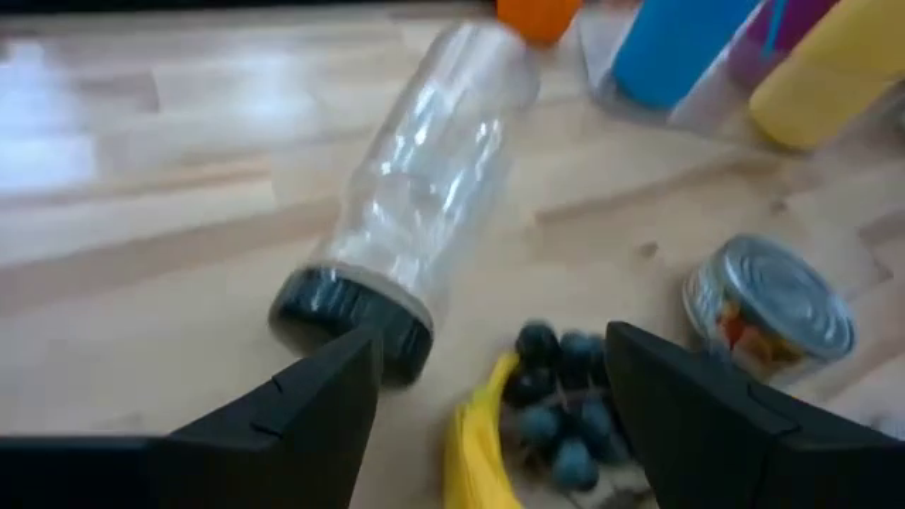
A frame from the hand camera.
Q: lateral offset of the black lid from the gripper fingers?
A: 2.3 in left, roughly.
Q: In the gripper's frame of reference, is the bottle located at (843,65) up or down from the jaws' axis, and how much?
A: It's 3.0 in up in the gripper's frame.
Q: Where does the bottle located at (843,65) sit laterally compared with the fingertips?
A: It comes to 10.9 in right.
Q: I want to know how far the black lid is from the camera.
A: I'd estimate 6.6 in.
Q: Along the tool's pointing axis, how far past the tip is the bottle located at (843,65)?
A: About 10.7 in, forward only.
